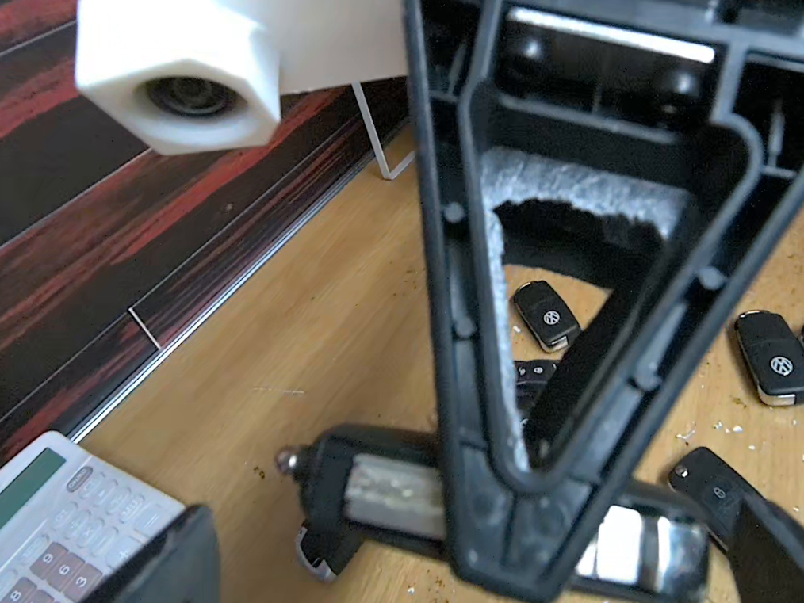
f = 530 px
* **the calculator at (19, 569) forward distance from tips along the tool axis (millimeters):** 150
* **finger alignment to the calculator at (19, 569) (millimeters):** left by 289; down by 250
